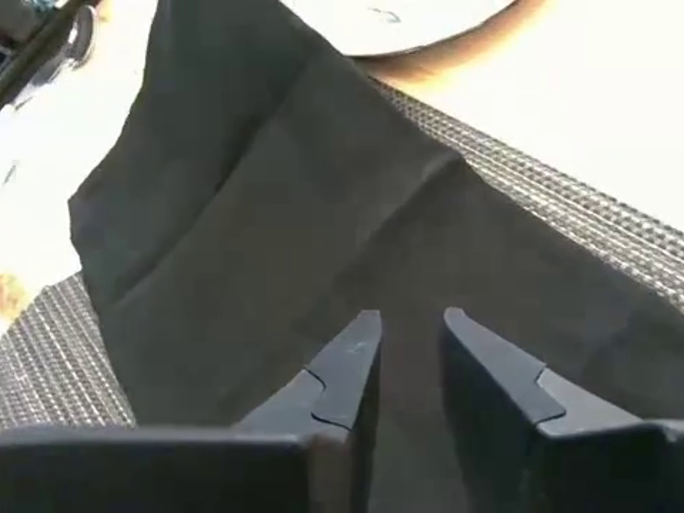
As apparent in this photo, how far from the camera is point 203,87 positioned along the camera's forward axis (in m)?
0.345

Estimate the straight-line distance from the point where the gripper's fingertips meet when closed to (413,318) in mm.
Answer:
125

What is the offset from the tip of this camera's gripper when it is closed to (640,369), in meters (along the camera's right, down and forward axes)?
(0.105, 0.028, 0.075)

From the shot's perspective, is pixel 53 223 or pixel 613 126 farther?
pixel 53 223

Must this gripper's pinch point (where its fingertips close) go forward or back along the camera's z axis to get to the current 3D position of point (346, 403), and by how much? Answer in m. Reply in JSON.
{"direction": "back", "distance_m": 0.043}

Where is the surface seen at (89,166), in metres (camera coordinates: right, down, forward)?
(-0.205, -0.074, 0.393)

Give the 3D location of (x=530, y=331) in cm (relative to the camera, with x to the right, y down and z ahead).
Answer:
(8.6, 3.4, 20.6)

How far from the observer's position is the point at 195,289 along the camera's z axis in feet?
0.974

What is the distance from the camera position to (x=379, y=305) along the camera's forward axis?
0.241 m

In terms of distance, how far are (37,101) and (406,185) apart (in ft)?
1.308

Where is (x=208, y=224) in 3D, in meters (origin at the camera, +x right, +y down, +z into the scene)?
(-0.086, -0.021, 0.312)

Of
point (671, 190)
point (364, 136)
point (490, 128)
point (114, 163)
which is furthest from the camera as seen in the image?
point (114, 163)

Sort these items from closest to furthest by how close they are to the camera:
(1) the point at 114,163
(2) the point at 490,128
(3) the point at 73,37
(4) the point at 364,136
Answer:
(2) the point at 490,128, (4) the point at 364,136, (1) the point at 114,163, (3) the point at 73,37

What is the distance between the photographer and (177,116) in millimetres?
355

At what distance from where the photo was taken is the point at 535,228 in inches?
8.73

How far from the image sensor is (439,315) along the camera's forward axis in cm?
22.6

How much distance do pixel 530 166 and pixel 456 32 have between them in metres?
0.100

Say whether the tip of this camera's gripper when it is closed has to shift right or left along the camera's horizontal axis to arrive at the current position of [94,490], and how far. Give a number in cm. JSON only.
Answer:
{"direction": "left", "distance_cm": 3.8}

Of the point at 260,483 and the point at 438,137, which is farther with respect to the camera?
the point at 438,137

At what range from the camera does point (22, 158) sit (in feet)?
1.437

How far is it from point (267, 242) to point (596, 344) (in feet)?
0.609

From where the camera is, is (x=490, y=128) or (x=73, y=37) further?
(x=73, y=37)

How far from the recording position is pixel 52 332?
1.112 ft

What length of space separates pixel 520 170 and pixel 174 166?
0.241 metres

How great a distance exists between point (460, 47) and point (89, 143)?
0.312 meters

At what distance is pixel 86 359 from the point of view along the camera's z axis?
316mm

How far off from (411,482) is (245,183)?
20.4 centimetres
